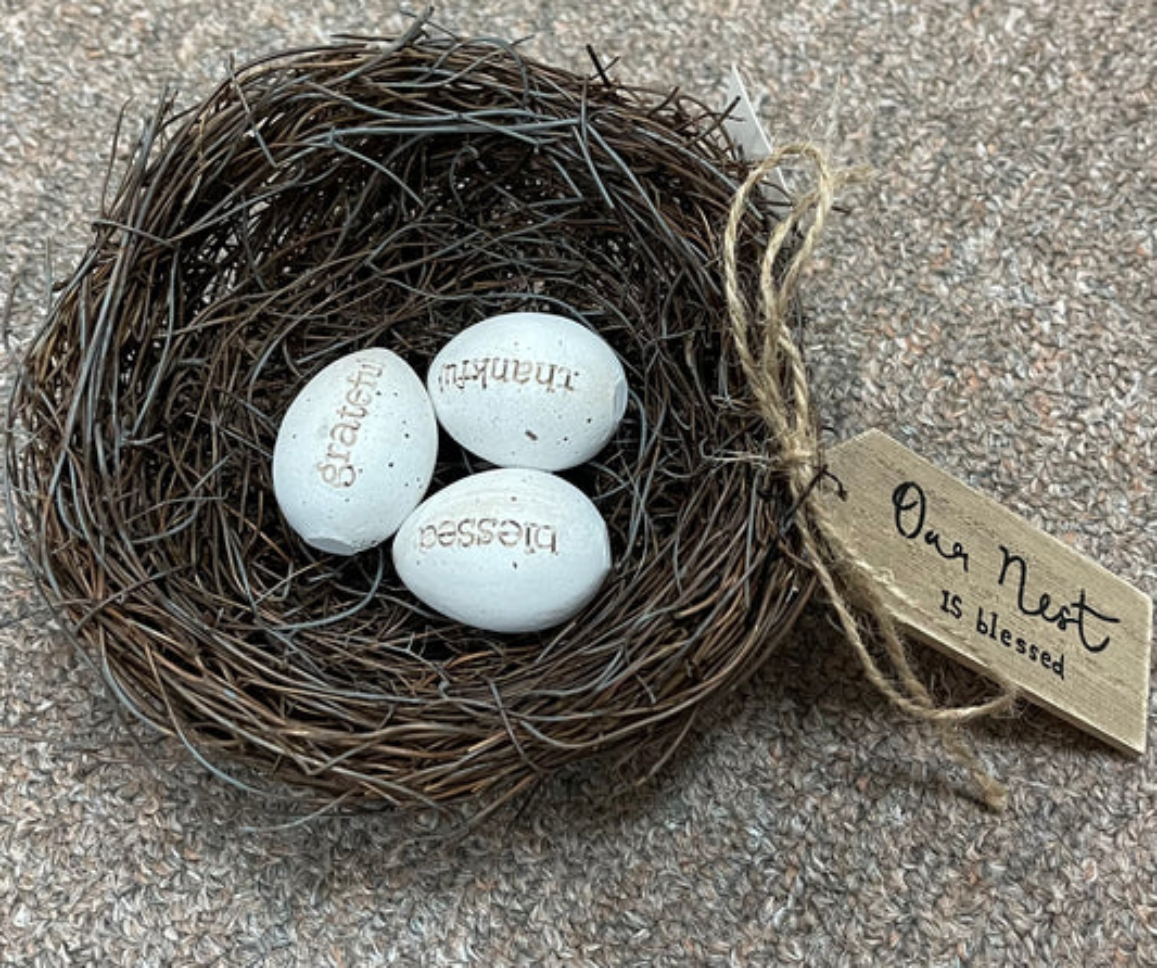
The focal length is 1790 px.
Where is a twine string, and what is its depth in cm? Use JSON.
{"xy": [802, 450], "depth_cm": 29.2}
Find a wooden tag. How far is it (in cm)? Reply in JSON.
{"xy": [995, 587], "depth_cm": 33.0}
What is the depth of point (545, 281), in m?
0.34
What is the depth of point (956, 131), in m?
0.39
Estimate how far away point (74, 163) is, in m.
0.39
